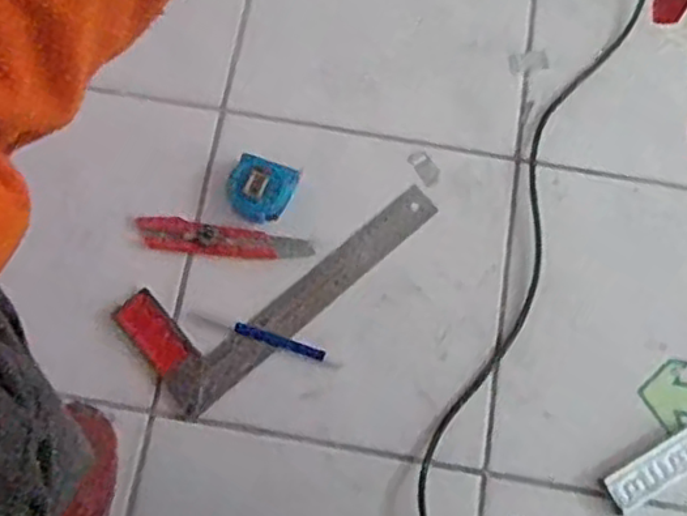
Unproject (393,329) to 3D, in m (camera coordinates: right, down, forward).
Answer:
(0.046, 0.065, 0.717)

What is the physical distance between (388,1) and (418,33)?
0.153 ft

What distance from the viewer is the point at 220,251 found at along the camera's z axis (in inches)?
28.60

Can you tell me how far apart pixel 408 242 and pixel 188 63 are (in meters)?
0.284

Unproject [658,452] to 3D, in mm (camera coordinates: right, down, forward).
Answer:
(273, 168, 688)

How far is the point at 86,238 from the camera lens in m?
0.702

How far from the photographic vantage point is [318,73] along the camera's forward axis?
2.575 feet

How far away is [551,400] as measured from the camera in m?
0.712

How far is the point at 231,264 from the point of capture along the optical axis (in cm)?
72.4

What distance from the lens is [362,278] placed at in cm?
72.8

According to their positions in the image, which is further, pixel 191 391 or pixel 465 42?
pixel 465 42

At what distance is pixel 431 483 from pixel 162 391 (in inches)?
9.83

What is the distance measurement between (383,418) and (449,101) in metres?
0.324

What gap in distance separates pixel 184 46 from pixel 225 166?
0.434 feet

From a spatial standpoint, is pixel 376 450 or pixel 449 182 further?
pixel 449 182

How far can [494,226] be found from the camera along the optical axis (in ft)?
2.441

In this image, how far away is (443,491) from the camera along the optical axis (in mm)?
683

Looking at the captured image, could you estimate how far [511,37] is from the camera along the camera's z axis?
0.801m

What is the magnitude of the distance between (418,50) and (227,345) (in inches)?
14.24

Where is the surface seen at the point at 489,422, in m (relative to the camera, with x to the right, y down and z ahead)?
(0.131, 0.147, 0.708)

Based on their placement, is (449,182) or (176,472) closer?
(176,472)
